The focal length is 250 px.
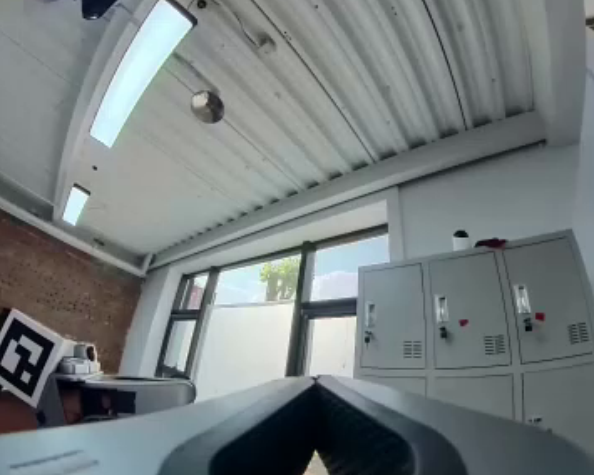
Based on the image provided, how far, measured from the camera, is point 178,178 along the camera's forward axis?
2493 mm

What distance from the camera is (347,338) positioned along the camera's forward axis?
74.08 inches

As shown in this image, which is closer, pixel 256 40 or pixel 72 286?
pixel 256 40

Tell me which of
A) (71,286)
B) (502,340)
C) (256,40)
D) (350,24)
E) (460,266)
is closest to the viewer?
(502,340)

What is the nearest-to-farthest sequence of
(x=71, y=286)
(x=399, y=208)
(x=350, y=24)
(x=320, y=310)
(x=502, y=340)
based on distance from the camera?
1. (x=502, y=340)
2. (x=350, y=24)
3. (x=399, y=208)
4. (x=320, y=310)
5. (x=71, y=286)

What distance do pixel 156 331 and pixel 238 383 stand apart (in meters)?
2.142

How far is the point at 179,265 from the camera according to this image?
4.034 m

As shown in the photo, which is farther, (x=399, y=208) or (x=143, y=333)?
(x=143, y=333)

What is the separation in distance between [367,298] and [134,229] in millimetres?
3978

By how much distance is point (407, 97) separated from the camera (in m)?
1.455

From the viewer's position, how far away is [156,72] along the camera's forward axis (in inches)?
44.29

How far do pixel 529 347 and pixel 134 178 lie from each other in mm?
3415

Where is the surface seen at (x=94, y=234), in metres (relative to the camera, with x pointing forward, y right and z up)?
(4.067, -3.816, 0.079)

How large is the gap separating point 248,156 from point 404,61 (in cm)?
140.3

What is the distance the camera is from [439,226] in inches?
57.97

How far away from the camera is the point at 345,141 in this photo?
1.838 metres

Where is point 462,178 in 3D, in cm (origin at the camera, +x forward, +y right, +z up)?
(151.6, 112.5, 41.6)

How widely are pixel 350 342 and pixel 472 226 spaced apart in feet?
3.963

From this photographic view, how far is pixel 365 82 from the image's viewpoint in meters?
1.417

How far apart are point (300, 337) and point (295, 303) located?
31.6 cm

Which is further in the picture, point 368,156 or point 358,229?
point 358,229

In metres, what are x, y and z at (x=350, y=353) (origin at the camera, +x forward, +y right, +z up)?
(1.800, 0.409, -0.893)

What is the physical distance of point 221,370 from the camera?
2.678 metres
